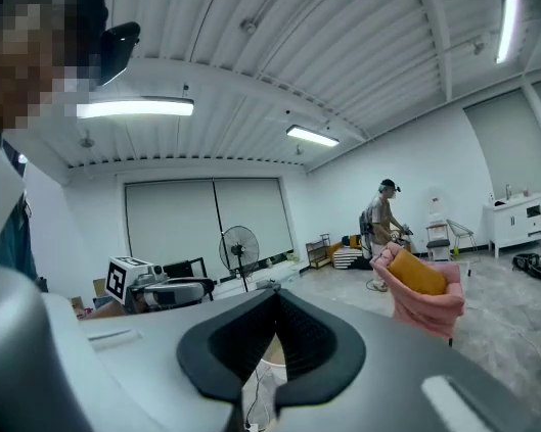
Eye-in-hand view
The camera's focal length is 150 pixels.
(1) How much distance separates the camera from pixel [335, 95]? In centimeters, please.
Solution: 185
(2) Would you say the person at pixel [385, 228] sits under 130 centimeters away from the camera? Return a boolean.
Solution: false
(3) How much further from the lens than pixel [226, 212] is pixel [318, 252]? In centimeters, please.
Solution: 83
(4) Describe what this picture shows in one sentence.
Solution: A wide-angle view of a white room with a dark gripper over a pale surface, a standing fan, a pink armchair, a person in a cap standing near the far wall, and part of another person close by at the left edge.
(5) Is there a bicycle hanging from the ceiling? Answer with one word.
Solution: No
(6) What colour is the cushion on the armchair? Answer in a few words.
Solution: Orange-yellow
